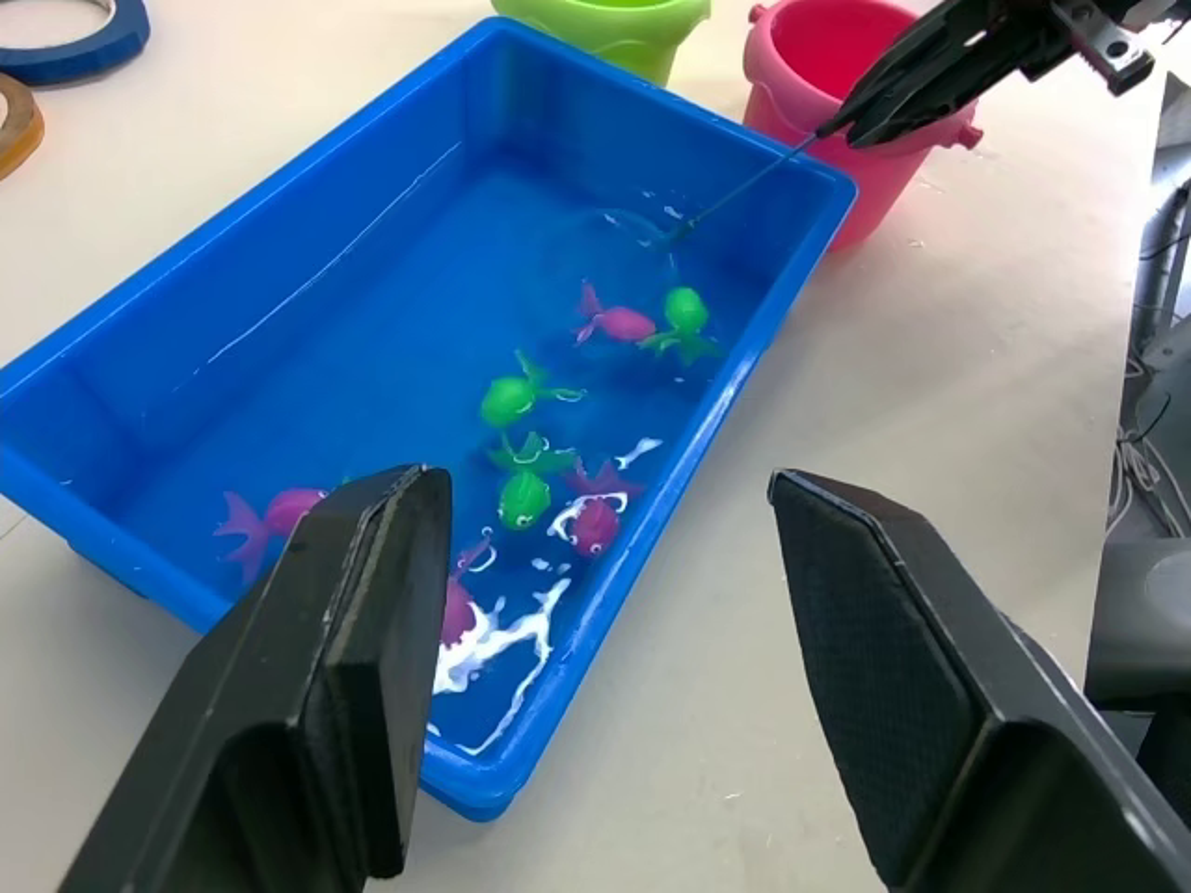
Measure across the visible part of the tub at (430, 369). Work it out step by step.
Actual size ≈ 18.3 cm
Opposite edges: (189, 234), (674, 507)
Size in pixels = √((674 − 189)² + (507 − 234)²) = 557 px
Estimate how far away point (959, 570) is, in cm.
6.8
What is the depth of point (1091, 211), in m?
0.459
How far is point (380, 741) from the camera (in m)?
0.061
